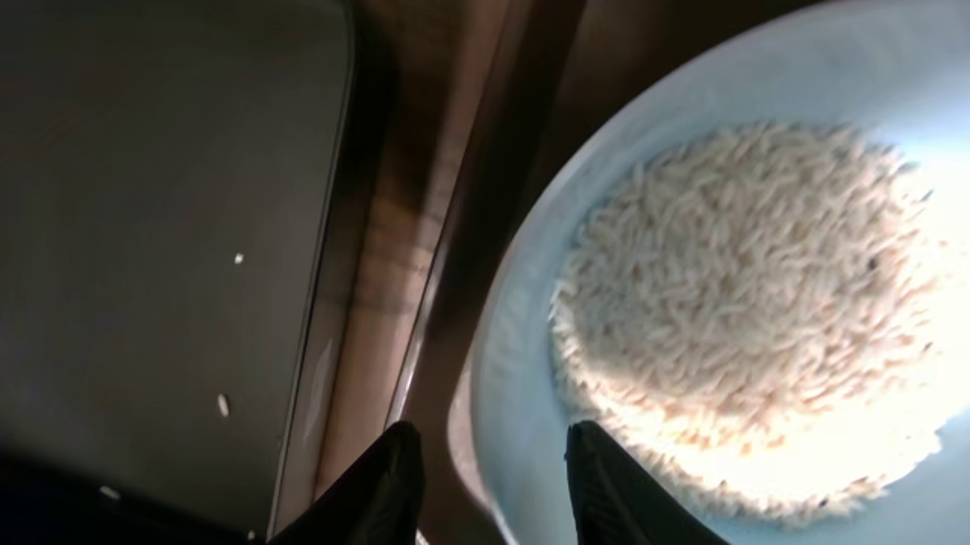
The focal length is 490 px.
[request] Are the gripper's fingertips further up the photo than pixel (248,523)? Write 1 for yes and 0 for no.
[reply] 1
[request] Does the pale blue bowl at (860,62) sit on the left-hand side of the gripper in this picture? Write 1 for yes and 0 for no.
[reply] 0
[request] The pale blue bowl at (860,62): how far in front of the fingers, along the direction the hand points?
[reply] 0.025 meters
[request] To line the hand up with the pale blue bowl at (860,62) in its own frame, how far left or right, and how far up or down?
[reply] 0.067 meters to the right, 0.068 meters up
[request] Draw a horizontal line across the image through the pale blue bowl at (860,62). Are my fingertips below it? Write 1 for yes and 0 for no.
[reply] 1
